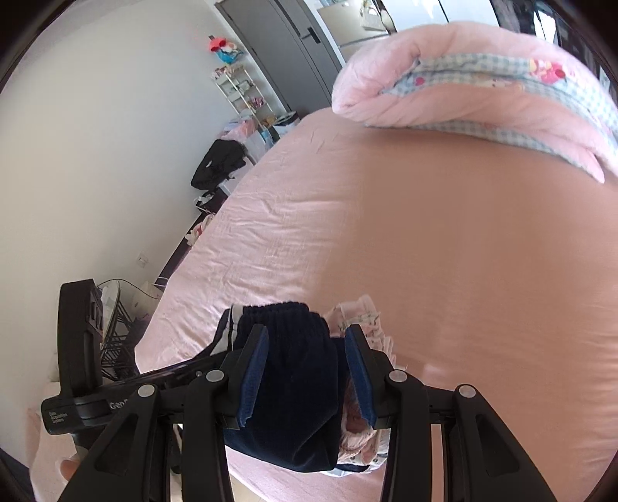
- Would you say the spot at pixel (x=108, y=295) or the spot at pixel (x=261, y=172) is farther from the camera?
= spot at pixel (x=108, y=295)
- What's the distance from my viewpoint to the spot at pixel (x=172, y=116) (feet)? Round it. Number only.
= 5
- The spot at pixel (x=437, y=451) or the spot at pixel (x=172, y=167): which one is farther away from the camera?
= spot at pixel (x=172, y=167)
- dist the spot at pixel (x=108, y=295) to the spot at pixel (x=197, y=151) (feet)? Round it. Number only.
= 5
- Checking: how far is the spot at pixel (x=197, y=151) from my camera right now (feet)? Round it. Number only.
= 6
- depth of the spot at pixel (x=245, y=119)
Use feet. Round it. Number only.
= 6
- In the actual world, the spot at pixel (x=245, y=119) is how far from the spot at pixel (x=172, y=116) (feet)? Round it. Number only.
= 2
